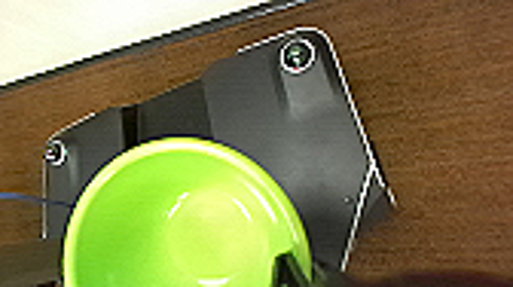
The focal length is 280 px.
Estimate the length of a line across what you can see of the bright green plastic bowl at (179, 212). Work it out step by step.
Actual size ~ 12.6 cm
Endpoints: (74, 212), (294, 212)
Size in the image = 294 - 74 = 220 px
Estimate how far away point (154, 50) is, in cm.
86.6
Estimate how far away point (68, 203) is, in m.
0.570
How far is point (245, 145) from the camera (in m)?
0.441
